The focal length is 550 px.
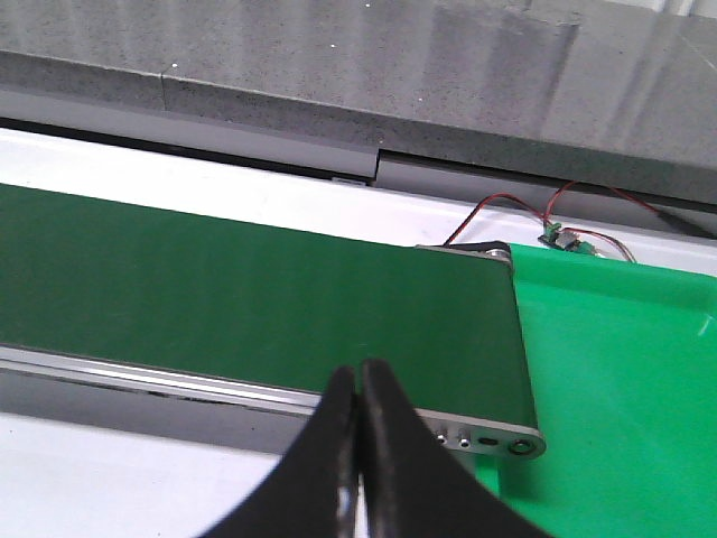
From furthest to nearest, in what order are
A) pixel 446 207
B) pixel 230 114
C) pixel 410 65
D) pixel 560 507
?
pixel 410 65 → pixel 446 207 → pixel 230 114 → pixel 560 507

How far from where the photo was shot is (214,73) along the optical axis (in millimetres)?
571

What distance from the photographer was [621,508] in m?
0.359

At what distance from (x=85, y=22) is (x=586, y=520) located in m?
0.694

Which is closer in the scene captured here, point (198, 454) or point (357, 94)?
point (198, 454)

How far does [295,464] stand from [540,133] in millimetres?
541

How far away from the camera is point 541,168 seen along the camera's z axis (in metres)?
0.567

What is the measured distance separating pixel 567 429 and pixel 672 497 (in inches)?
2.94

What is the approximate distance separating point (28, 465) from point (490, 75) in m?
0.599

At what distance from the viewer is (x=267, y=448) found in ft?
1.200

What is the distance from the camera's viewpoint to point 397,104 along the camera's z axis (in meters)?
0.569

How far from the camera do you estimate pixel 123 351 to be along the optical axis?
1.078 ft

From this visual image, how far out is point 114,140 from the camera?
0.614 metres

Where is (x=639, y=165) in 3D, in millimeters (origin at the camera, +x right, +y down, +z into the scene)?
(282, -90, 552)

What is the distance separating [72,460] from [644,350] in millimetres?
444

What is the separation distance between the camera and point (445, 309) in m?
0.387

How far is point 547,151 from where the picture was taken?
1.820ft

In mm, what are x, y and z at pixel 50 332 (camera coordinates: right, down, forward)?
(-182, 46, 333)

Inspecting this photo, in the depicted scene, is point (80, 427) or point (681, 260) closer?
point (80, 427)

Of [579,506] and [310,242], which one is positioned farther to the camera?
[310,242]

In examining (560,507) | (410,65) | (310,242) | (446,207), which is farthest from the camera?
(410,65)

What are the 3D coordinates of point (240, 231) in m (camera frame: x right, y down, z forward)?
(-0.088, -0.019, 0.425)

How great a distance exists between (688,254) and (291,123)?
43.8cm
